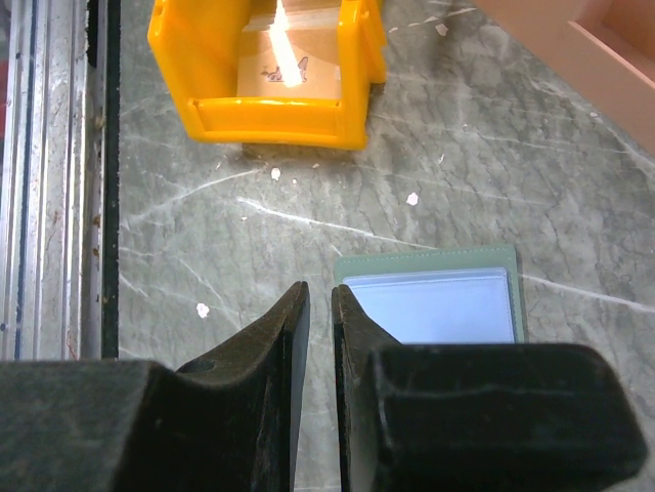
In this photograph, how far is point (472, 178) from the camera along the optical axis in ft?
0.783

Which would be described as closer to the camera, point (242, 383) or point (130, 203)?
point (242, 383)

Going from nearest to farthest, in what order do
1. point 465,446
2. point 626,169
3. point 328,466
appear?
point 465,446 → point 626,169 → point 328,466

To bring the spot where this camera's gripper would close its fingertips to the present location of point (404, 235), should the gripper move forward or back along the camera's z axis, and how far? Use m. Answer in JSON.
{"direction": "forward", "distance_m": 0.096}

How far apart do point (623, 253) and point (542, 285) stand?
0.143 feet

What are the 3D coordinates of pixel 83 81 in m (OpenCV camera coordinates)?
(-0.214, -0.137, 0.339)

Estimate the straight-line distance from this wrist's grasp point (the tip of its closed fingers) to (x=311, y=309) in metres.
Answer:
0.109

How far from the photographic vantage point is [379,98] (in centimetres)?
26.2

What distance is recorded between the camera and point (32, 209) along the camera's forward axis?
0.334m

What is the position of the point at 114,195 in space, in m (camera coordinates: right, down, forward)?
(-0.174, -0.038, 0.315)

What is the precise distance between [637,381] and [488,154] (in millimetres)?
142

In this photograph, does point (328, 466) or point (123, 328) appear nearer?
point (328, 466)

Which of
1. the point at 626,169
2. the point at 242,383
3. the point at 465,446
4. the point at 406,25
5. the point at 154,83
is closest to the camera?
the point at 465,446

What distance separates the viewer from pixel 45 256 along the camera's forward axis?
12.73 inches

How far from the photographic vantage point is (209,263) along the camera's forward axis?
0.920ft

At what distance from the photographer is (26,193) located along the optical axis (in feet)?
1.111

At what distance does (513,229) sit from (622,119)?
3.14 inches

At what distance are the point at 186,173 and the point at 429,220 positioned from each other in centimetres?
17.9

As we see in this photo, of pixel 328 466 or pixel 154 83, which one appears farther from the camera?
pixel 154 83

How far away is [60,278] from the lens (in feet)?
1.037

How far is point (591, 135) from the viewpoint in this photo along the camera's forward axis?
8.80 inches

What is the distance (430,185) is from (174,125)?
19.8 centimetres

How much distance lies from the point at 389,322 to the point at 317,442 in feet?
0.284

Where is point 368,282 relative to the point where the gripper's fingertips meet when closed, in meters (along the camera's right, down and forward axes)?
(0.023, 0.007, 0.092)

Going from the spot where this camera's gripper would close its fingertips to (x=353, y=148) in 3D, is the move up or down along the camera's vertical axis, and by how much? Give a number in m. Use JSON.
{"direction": "up", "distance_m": 0.072}

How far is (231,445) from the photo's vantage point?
56 millimetres

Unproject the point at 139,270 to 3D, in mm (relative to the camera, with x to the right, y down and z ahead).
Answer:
(-145, 20, 296)
